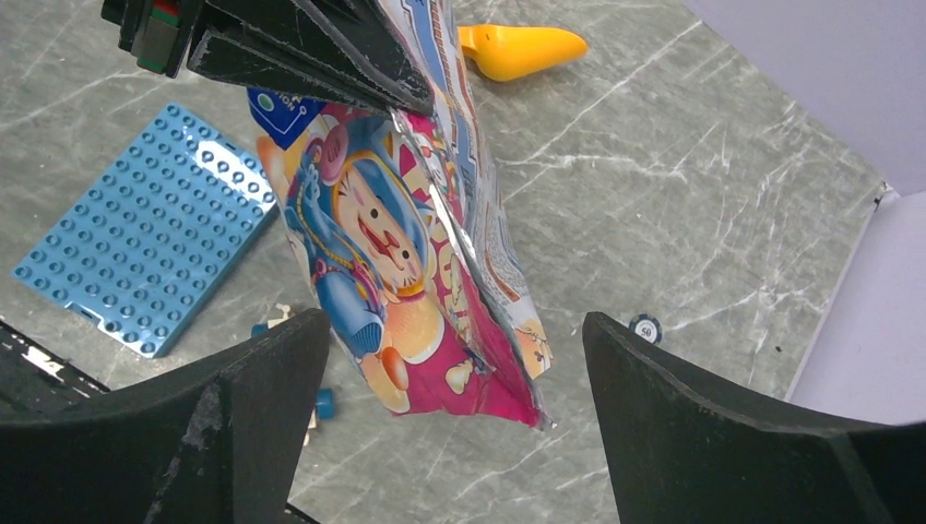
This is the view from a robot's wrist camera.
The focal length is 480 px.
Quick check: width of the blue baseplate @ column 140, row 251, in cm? 13.3
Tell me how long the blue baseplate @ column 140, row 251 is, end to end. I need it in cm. 18.7
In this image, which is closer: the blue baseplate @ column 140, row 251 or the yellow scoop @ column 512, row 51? blue baseplate
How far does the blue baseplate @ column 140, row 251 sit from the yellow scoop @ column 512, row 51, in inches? 15.2
